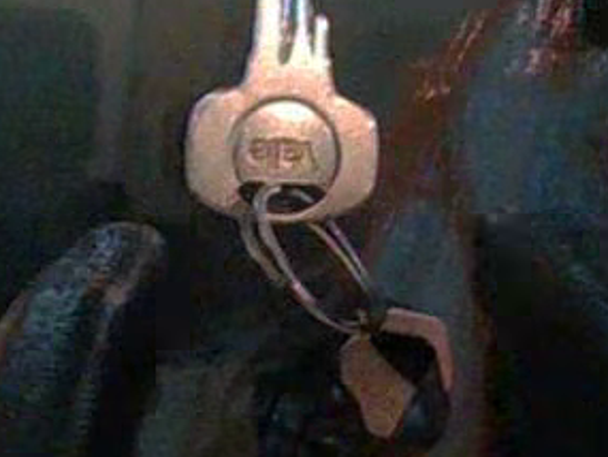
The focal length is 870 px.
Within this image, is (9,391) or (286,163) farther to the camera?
(286,163)

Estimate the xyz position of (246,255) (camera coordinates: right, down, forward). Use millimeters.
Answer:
(-9, 4, 129)

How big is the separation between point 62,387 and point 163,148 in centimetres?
6.1

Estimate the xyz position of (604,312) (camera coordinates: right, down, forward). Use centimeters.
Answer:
(2.6, 0.7, 7.7)

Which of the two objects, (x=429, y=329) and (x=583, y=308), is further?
(x=429, y=329)

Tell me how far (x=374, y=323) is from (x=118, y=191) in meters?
0.042

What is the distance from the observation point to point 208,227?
12.9cm

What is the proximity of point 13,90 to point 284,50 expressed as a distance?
1.55 inches

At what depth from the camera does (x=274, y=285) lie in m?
0.131

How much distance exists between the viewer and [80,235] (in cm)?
12.6

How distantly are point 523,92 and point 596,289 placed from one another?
6.6 cm

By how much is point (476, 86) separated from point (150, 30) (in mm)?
52

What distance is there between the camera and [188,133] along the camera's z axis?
0.118 m

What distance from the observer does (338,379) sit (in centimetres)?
12.1

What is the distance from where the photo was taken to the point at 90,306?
0.263 ft

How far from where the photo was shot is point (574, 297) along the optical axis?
0.080m

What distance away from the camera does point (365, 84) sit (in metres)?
0.133

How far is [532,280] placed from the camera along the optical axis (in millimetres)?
89

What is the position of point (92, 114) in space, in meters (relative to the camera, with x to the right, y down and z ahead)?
(-0.031, -0.017, 0.124)

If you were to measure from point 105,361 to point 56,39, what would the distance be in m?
0.062

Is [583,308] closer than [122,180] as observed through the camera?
Yes
